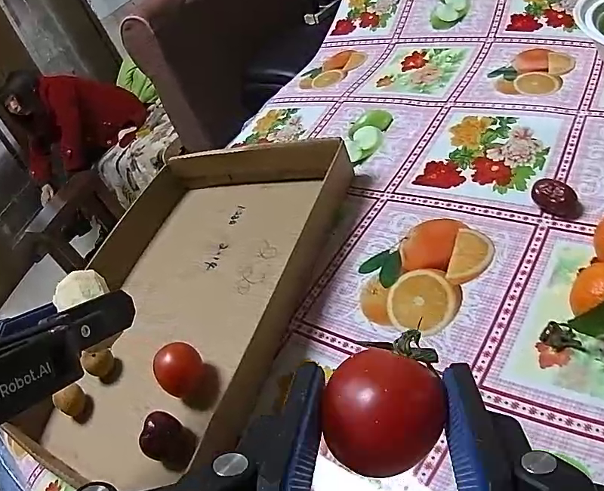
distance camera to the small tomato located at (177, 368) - 27.1 cm
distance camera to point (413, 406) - 9.8 cm
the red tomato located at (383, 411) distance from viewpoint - 9.8 cm
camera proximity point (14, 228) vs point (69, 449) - point (69, 449)
